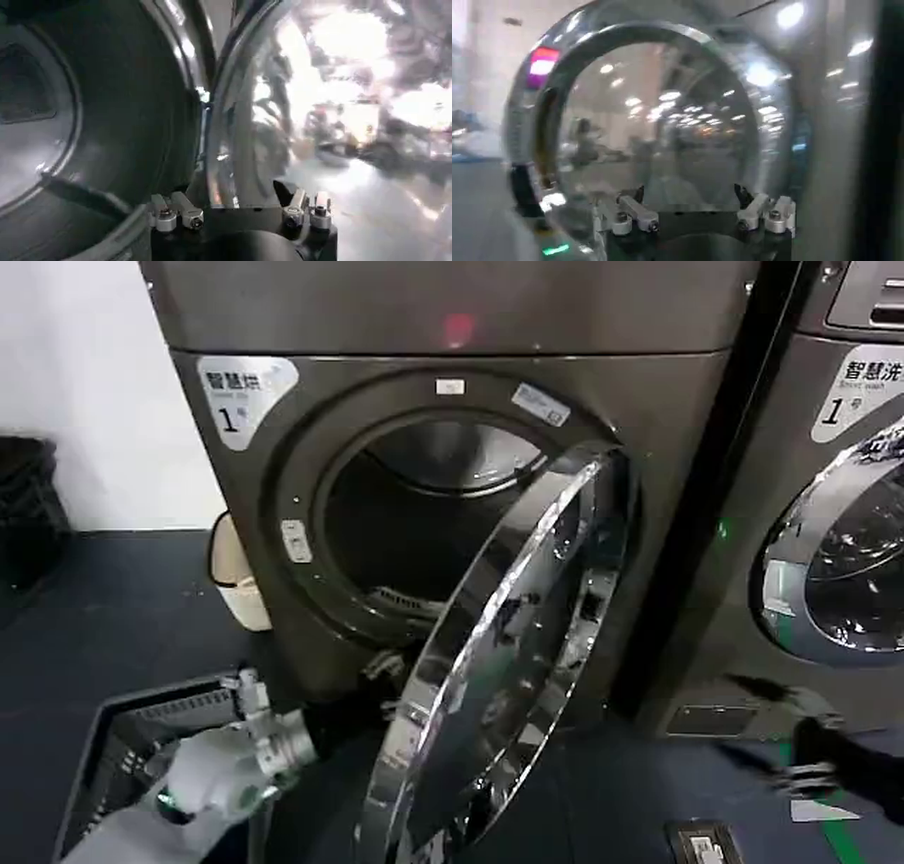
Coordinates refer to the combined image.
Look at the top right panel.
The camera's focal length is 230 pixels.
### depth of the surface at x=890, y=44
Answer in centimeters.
31

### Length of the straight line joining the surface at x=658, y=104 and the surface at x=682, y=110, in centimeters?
3

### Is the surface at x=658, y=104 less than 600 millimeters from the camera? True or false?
True.

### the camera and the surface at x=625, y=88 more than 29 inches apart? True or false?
False.

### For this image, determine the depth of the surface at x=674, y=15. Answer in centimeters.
24

